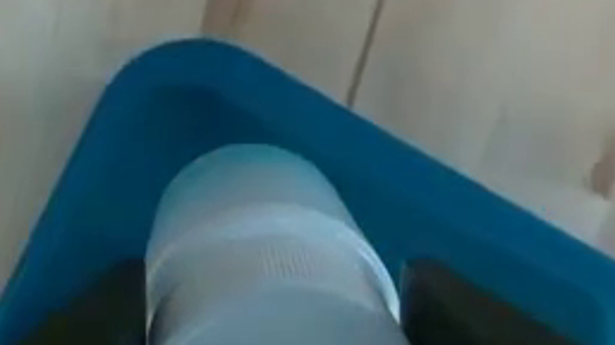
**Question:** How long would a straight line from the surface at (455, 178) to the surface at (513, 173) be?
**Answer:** approximately 0.020 meters

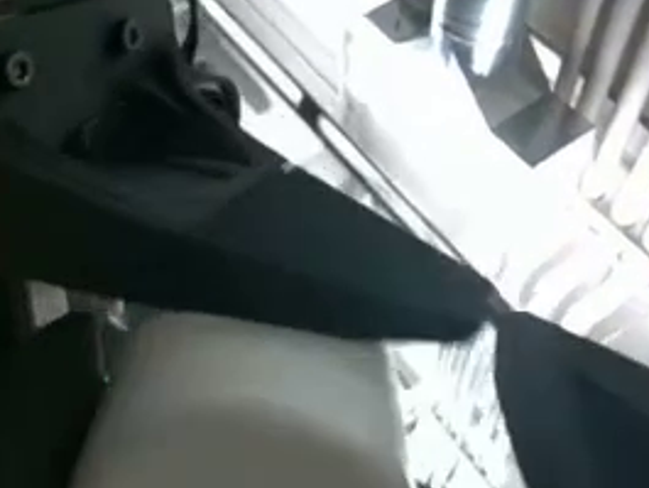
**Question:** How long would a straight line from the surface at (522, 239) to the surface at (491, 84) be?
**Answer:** approximately 0.722 meters

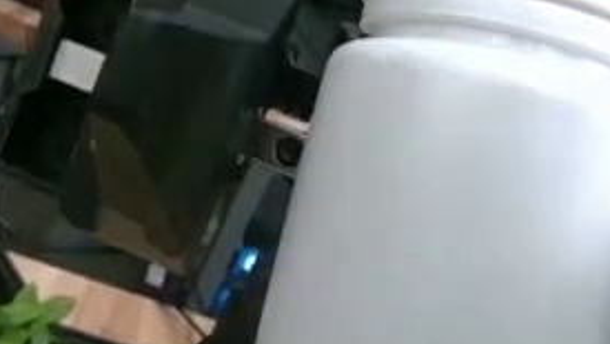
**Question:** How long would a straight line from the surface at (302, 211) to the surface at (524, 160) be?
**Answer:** approximately 0.025 meters

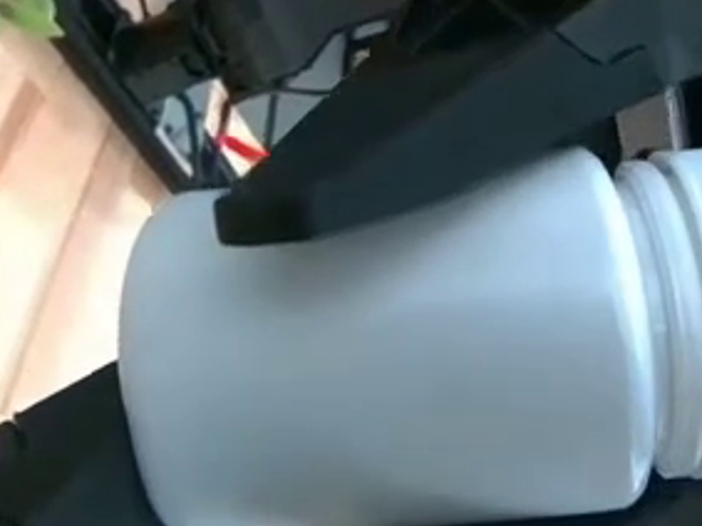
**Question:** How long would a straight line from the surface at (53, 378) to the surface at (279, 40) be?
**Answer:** approximately 0.254 meters

